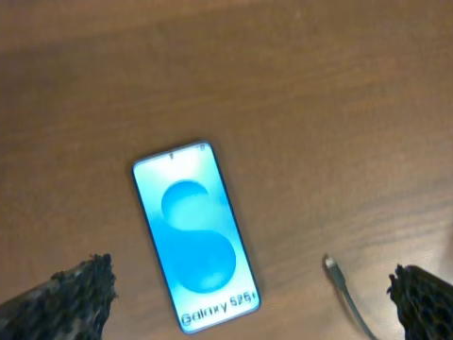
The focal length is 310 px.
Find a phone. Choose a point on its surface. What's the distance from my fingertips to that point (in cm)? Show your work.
Where the fingertips would meet: at (255, 279), depth ≈ 9.5 cm
Phone: at (198, 245), depth ≈ 27.6 cm
Ahead = object depth - fingertip depth = 27.6 - 9.5 = 18.1 cm
Right of the fingertips ≈ -5.3 cm
Down from the fingertips ≈ 3.3 cm
Straight-line distance = sqrt(ahead^2 + right^2 + down^2) = sqrt(18.1^2 + (-5.3)^2 + 3.3^2) = 19.1 cm
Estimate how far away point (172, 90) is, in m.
0.294
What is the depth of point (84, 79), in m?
0.286
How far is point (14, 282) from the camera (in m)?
0.263
